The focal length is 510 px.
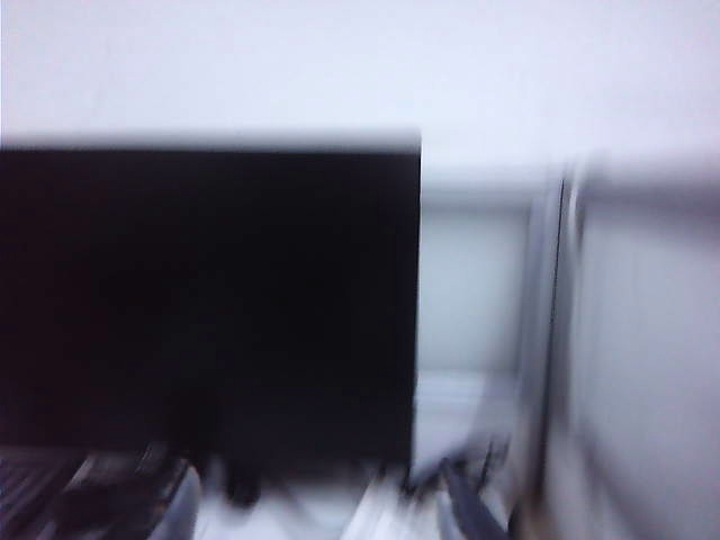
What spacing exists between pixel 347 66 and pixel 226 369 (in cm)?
38.6

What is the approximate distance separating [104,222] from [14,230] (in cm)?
9.3

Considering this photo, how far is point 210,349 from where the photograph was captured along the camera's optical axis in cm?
51.0

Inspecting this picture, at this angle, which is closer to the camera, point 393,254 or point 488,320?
point 393,254

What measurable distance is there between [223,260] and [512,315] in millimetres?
391

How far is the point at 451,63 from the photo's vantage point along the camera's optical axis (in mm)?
620

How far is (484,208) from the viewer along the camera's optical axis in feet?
2.173

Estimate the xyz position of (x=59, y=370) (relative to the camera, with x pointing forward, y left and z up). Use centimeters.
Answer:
(52.3, 31.3, -10.4)

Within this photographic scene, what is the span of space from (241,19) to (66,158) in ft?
0.927

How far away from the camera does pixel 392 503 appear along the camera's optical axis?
24.28 inches

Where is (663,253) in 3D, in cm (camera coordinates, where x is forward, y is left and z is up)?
(44.7, -25.8, 1.3)

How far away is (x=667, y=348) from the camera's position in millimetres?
435

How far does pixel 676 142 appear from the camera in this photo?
61.5 cm

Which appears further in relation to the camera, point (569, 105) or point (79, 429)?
point (569, 105)

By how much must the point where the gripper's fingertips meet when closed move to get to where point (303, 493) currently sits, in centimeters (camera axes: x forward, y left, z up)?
(55.1, 7.1, -24.6)

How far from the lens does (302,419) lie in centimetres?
51.7

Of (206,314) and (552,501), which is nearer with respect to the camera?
(206,314)

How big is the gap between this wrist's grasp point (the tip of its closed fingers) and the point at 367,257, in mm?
391

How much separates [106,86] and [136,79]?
0.041 metres

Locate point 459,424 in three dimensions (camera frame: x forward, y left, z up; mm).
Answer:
(710, -129, -216)

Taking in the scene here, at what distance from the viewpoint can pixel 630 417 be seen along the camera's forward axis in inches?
19.01

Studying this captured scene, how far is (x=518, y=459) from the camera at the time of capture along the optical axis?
27.74 inches

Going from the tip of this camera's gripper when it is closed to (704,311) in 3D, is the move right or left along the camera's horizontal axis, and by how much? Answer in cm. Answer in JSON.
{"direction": "right", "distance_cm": 26.7}

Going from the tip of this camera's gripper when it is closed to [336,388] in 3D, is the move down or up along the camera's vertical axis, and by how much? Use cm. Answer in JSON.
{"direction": "down", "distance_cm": 8.3}

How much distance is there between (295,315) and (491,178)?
0.308 m
